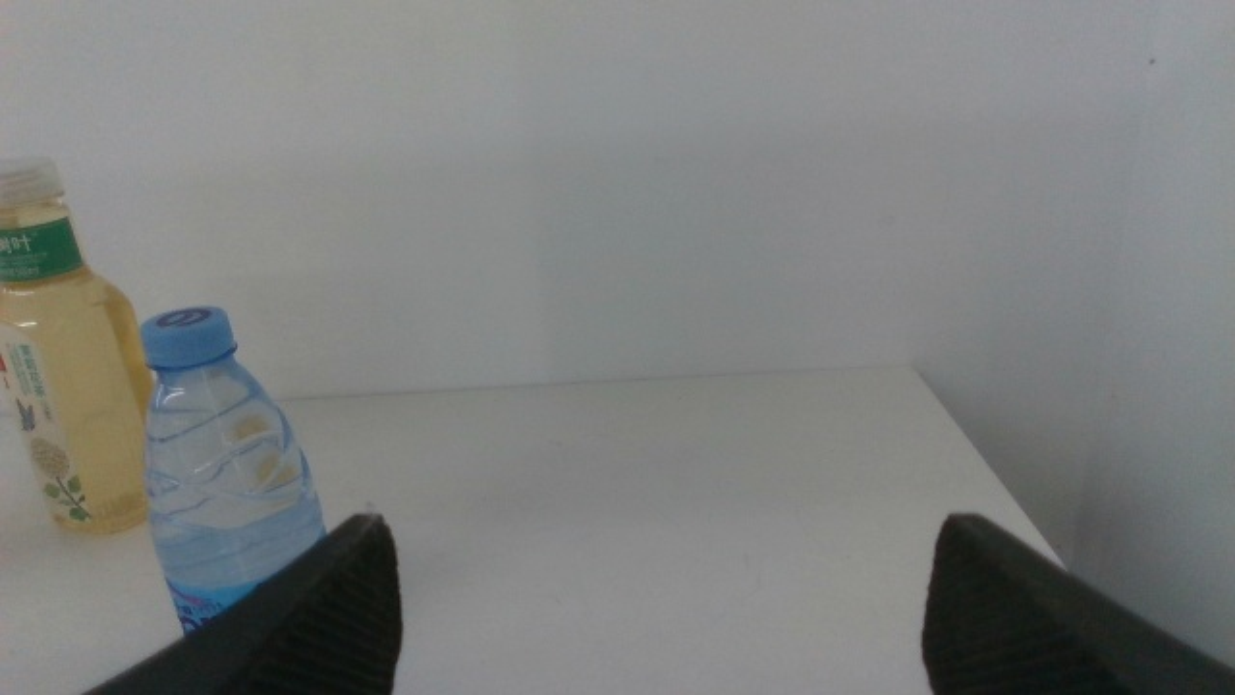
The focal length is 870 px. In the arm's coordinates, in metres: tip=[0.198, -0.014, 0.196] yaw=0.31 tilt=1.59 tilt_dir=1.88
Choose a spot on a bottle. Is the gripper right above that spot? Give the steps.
Bottle: pixel (228, 481)
Going straight down, the gripper lands: below the image
Offset right in the image ≈ -0.163 m
Offset up in the image ≈ 0.199 m
Image right, in the arm's axes = (cos(yaw), sin(yaw)) = (cos(0.31), sin(0.31)) = (0.952, 0.305)
Image up, in the arm's axes = (-sin(yaw), cos(yaw)) = (-0.305, 0.952)
Move = offset right × image right + offset up × image up = -0.163 × (0.952, 0.305) + 0.199 × (-0.305, 0.952) = (-0.216, 0.140) m
Goal = tip + move = (0.198, -0.014) + (-0.216, 0.140) = (-0.018, 0.126) m
Length of the move = √((-0.216)² + 0.140²) = 0.257 m
Lined up (within 0.02 m)? 0.257 ≥ 0.02, so no
